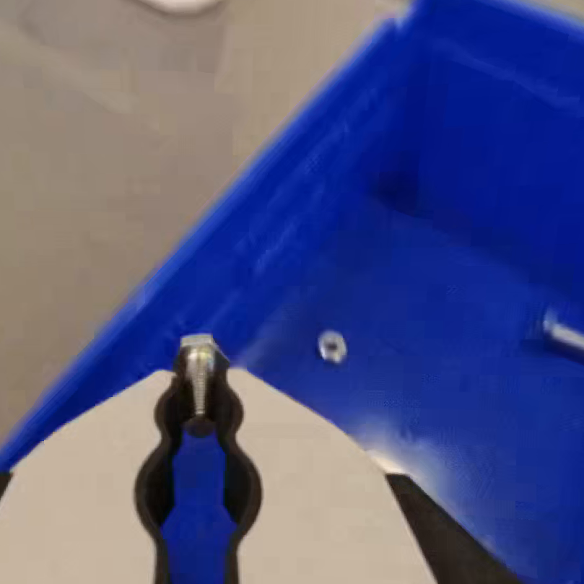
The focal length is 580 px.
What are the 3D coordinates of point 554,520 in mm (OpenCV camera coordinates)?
(117, 106, 266)

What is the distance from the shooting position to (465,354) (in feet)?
1.00

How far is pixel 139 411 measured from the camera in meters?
0.10

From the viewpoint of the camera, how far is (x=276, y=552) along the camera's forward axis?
75 mm

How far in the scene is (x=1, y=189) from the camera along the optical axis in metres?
0.34

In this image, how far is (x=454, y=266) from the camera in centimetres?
33.4

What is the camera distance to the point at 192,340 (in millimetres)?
145

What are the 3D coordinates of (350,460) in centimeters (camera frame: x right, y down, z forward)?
(1.0, 2.9, 9.6)

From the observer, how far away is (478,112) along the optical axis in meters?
0.31

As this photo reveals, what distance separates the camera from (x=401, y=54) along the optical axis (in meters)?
0.29

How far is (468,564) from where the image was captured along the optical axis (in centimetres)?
7.7
